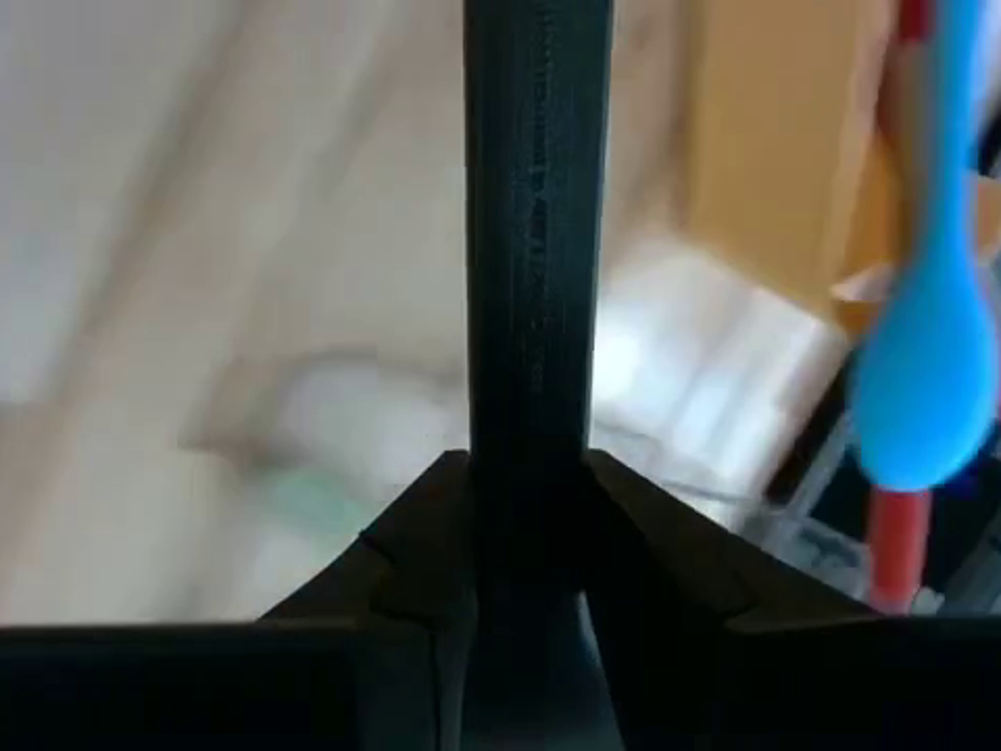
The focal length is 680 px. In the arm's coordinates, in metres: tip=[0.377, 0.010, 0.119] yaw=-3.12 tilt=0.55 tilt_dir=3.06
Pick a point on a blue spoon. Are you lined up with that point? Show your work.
Blue spoon: pixel (924, 389)
Where the gripper would land: (286, 283)
Error right in the picture ≈ 0.205 m
Error up in the picture ≈ -0.045 m
Picture right, in the arm's axes = (cos(yaw), sin(yaw)) = (cos(-3.12), sin(-3.12)) = (-1.000, -0.022)
Picture up, in the arm's axes = (-sin(yaw), cos(yaw)) = (0.022, -1.000)
Move = error right × picture right + error up × picture up = 0.205 × (-1.000, -0.022) + (-0.045) × (0.022, -1.000) = (-0.206, 0.040) m
New position = tip + move = (0.377, 0.010) + (-0.206, 0.040) = (0.171, 0.050) m
Distance to move = √((-0.206)² + 0.040²) = 0.210 m
Lined up (within 0.02 m)? 0.210 ≥ 0.02, so no
